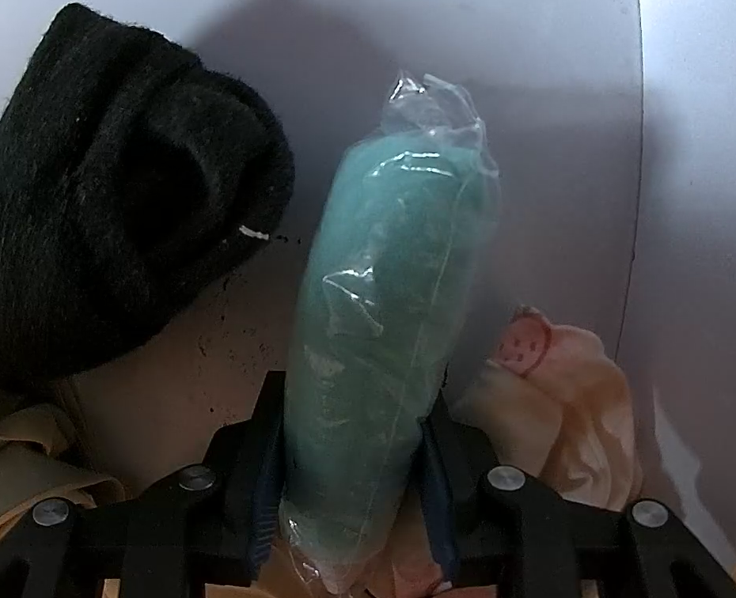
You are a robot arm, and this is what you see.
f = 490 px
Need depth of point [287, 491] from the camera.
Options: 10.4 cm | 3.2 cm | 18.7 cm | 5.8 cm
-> 10.4 cm
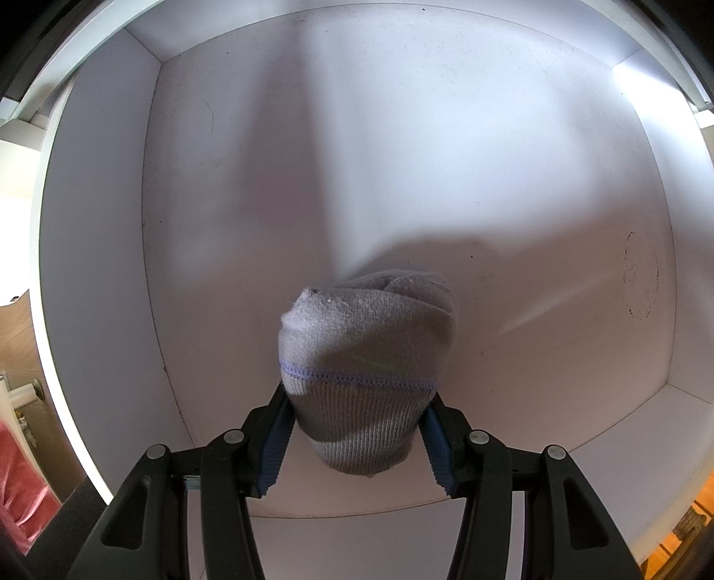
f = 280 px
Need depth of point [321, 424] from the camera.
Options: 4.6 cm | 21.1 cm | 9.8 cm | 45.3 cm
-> 9.8 cm
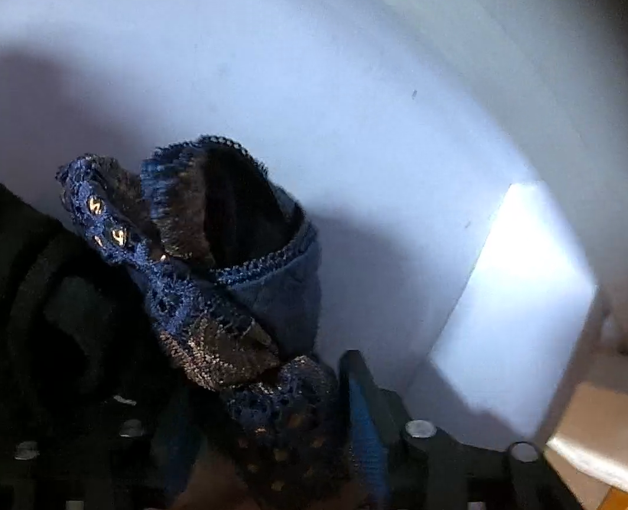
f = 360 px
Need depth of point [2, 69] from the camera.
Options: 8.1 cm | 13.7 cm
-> 13.7 cm
